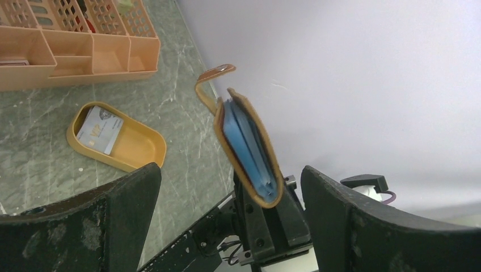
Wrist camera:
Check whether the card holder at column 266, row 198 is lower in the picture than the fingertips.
yes
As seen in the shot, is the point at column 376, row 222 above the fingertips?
no
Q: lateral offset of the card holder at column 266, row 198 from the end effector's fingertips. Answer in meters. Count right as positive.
+0.025
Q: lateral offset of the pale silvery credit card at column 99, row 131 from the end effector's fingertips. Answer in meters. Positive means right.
-0.266
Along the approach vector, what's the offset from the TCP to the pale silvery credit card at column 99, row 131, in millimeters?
221
